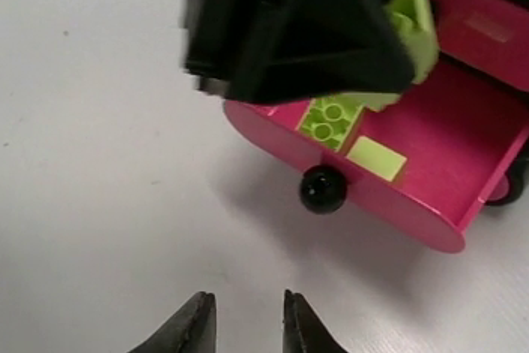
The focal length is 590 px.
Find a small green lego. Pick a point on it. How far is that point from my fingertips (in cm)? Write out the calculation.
Where the fingertips would meet: pixel (248, 307), depth ≈ 14.9 cm
Small green lego: pixel (331, 116), depth ≈ 38.5 cm
Ahead = object depth - fingertip depth = 38.5 - 14.9 = 23.6 cm
Right of the fingertips ≈ 4.4 cm
Down from the fingertips ≈ -9.9 cm
Straight-line distance = √(ahead² + right² + down²) = √(23.6² + 4.4² + (-9.9)²) = 26.0 cm
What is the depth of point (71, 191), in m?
0.472
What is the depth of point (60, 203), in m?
0.468
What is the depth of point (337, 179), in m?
0.353
